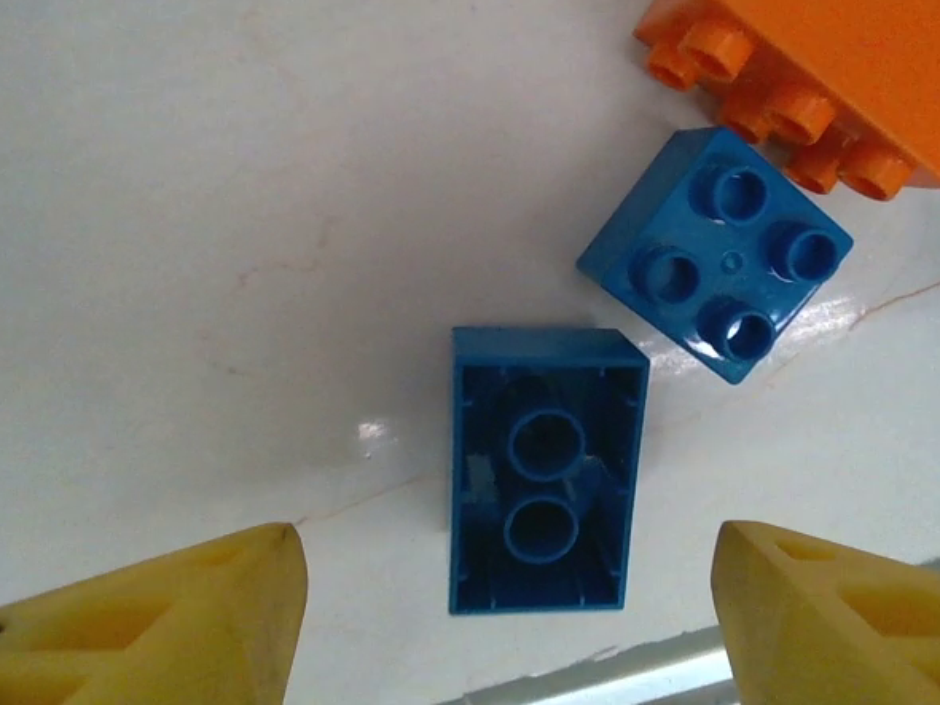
With y pointing up, when moving the mouse from the orange lego at (842, 50) to the studded blue lego at (719, 252), is the vertical offset negative or positive?
Answer:
negative
If you counted objects on each side of the photo's vertical midline, which side's count, left or right, would include the studded blue lego at (719, 252)?
Answer:
right
To keep the orange lego at (842, 50) in the shot while discarding one half, left or right, which half goes?
Answer:
left
